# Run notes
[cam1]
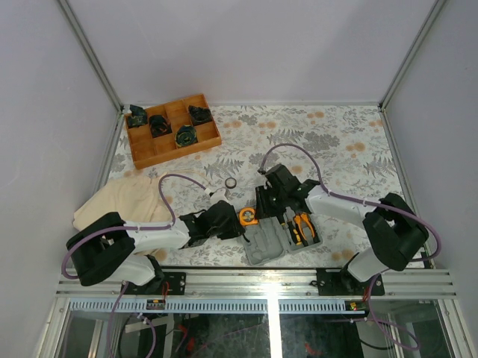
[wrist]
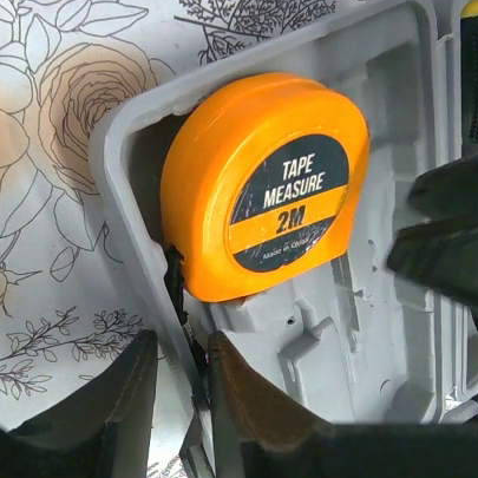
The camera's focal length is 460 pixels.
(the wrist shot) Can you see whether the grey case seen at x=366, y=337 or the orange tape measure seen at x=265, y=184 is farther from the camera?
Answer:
grey case
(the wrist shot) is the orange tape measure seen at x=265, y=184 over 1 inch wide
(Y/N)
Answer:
Y
